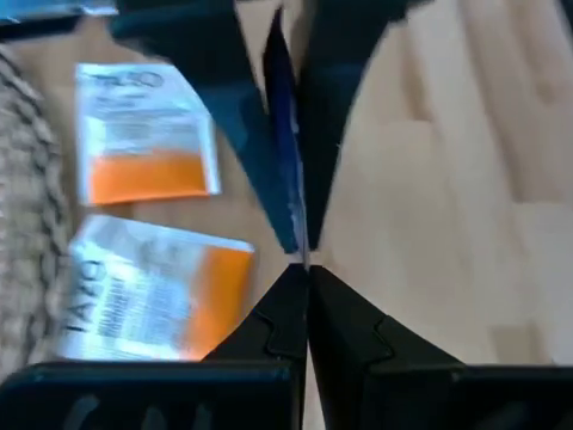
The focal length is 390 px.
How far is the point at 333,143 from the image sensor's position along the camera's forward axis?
0.106m

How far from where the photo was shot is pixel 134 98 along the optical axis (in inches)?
8.00

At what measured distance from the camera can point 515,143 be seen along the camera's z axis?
25.2cm

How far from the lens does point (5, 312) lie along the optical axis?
0.158 metres

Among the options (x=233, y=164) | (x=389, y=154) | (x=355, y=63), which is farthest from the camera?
(x=389, y=154)

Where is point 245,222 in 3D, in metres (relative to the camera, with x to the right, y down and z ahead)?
(-0.021, 0.004, 0.197)

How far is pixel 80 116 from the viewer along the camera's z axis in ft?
0.638

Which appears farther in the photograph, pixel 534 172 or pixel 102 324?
pixel 534 172

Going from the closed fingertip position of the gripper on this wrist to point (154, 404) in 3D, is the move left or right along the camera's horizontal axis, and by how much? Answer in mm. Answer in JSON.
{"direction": "left", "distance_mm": 19}

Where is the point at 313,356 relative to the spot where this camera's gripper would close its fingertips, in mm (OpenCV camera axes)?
(-1, 13, -19)

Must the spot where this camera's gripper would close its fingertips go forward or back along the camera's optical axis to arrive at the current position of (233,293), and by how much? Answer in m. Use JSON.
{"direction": "forward", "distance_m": 0.072}

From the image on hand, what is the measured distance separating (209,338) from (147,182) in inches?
3.23

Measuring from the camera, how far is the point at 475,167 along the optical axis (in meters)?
0.239

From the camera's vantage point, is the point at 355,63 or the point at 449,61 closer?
the point at 355,63

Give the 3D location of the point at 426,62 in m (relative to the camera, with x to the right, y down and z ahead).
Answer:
(0.092, -0.100, 0.257)

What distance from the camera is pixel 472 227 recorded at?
0.226m

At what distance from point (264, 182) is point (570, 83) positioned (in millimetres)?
283

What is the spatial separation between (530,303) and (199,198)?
19.2cm

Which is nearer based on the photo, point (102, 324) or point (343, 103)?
point (343, 103)

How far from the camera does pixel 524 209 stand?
0.238m

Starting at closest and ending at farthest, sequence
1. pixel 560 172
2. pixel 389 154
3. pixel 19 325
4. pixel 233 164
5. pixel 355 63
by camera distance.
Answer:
pixel 355 63 → pixel 19 325 → pixel 233 164 → pixel 389 154 → pixel 560 172

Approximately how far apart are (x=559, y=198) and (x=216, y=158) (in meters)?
0.214

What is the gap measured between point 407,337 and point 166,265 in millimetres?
136

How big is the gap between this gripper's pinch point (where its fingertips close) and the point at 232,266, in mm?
84

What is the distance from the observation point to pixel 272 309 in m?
0.076

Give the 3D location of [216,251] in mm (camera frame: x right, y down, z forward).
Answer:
(-34, 18, 187)

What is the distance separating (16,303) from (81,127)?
3.52 inches
